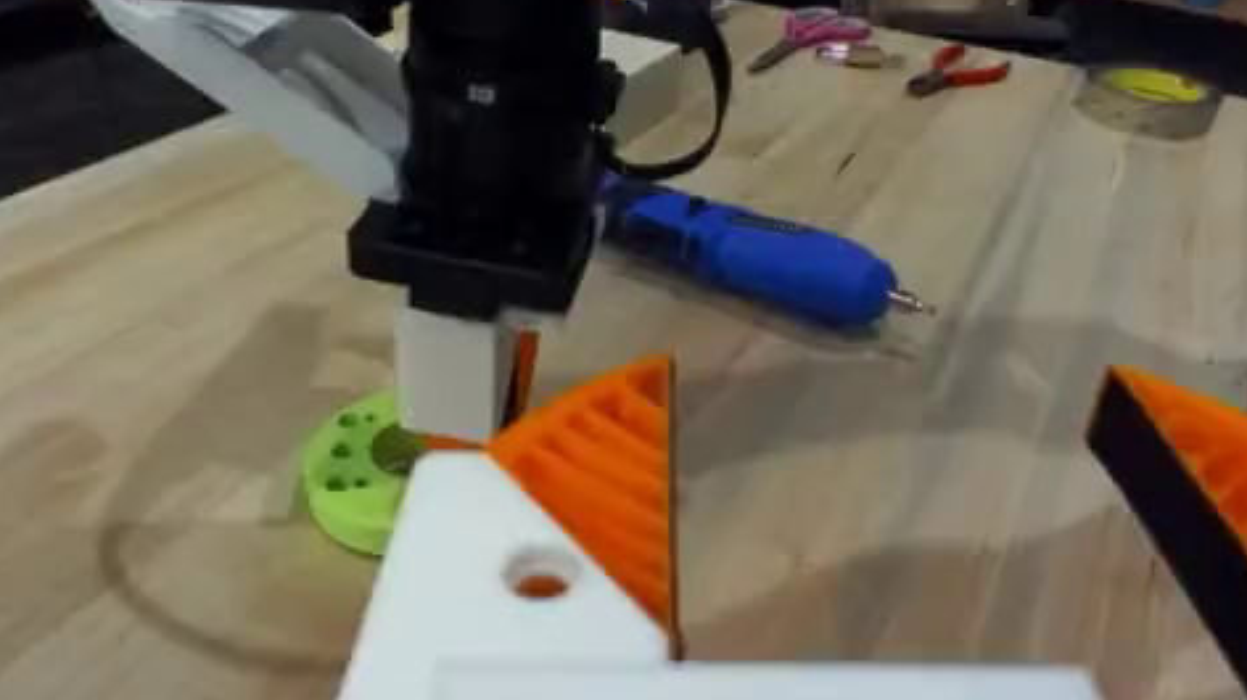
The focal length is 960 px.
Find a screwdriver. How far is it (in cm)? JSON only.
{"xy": [783, 262], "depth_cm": 50.0}
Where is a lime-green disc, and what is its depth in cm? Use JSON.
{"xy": [360, 455], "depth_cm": 38.4}
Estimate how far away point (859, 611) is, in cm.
35.7
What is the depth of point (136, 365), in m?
0.457
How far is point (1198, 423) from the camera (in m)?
0.175
